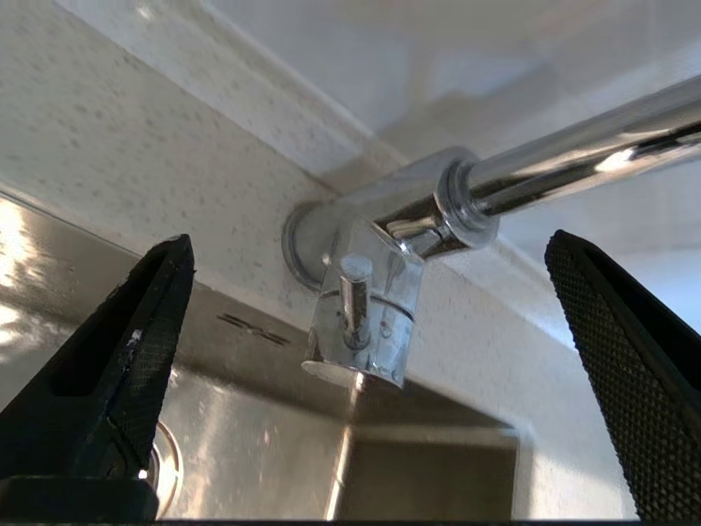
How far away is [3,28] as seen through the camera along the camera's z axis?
0.186m

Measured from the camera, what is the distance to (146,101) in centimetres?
22.4

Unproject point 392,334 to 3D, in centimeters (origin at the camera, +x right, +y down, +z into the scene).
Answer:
(1.8, 3.1, 20.7)

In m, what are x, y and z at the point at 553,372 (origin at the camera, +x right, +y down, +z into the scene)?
(0.179, 0.097, 0.424)

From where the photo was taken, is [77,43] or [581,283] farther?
[77,43]

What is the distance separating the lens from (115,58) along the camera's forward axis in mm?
217

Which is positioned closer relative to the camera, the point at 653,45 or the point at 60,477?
the point at 60,477

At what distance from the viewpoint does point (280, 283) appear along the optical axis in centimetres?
25.6

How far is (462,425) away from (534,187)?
285mm

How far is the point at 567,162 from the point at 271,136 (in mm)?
161

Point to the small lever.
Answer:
(355, 299)

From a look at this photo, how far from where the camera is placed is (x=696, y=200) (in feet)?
0.887

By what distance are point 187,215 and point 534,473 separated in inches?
13.05

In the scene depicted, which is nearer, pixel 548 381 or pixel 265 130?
pixel 265 130

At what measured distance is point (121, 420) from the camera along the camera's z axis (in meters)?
0.075

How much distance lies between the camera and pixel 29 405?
0.069 meters

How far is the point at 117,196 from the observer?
20.6 cm

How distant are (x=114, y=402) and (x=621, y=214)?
0.301 m
